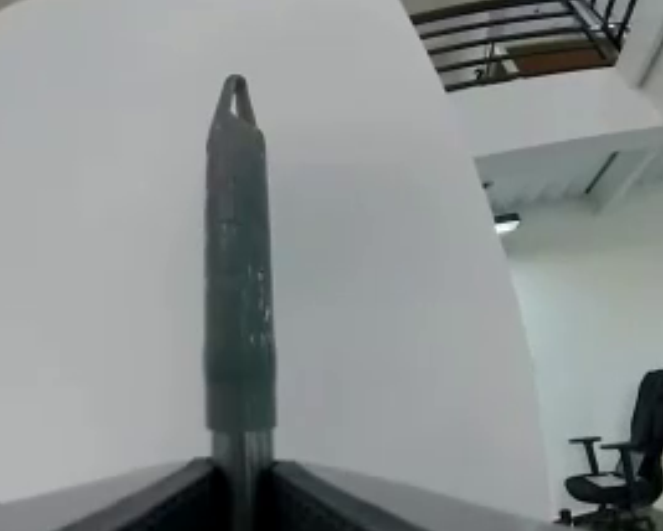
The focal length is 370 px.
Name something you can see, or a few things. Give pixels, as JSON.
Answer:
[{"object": "broom", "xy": [237, 279]}]

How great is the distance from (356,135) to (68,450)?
1.597 feet

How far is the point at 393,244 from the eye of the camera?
35.1 cm

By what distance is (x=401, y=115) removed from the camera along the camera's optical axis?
0.397m

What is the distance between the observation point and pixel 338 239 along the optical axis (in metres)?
0.362

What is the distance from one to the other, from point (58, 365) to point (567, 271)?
138.98 inches

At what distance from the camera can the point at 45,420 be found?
1.137ft

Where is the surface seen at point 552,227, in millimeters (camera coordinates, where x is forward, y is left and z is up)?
(3152, -1927, 335)

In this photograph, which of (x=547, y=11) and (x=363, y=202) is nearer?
(x=363, y=202)

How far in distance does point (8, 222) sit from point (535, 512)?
0.776 m

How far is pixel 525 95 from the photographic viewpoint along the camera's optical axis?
2073 millimetres

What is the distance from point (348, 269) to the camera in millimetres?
350

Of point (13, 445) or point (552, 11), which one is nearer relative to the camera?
point (13, 445)

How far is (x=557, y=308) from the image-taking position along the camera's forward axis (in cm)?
295.1

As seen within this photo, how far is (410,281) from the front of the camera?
33.8cm

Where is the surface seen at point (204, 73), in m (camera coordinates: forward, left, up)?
(0.476, 0.169, 0.278)

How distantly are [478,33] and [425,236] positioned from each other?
2935 mm
